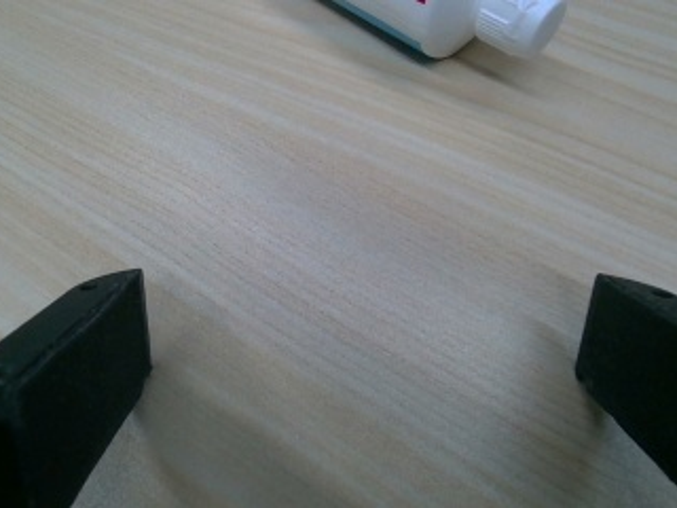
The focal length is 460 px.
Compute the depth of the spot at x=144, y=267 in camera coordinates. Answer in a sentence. The spot at x=144, y=267 lies at roughly 0.107 meters from the camera.
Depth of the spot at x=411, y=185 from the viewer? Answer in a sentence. Along the camera's viewing axis, the spot at x=411, y=185 is 0.121 meters out.
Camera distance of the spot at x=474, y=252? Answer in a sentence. Seen from the camera, the spot at x=474, y=252 lies at a depth of 0.112 meters.
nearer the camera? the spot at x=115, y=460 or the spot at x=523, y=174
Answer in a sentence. For the spot at x=115, y=460 versus the spot at x=523, y=174, closer to the camera is the spot at x=115, y=460.
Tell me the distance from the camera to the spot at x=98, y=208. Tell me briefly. The spot at x=98, y=208 sits 0.114 meters from the camera.
